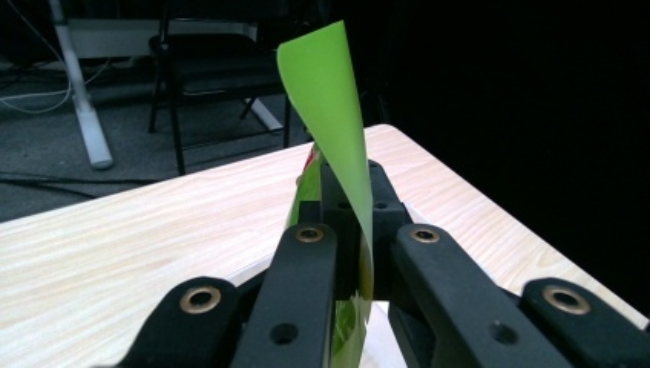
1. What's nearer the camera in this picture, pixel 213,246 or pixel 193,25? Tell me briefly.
Between pixel 213,246 and pixel 193,25, the one closer to the camera is pixel 213,246.
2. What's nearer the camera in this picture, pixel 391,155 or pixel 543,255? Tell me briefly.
Between pixel 391,155 and pixel 543,255, the one closer to the camera is pixel 543,255.
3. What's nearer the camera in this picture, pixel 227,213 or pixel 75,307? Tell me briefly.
Between pixel 227,213 and pixel 75,307, the one closer to the camera is pixel 75,307.
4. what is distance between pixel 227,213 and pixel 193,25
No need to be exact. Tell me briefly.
Measured point to point, pixel 227,213 and pixel 193,25 are 47 inches apart.
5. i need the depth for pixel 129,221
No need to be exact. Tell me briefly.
Seen from the camera, pixel 129,221 lies at a depth of 14 inches.
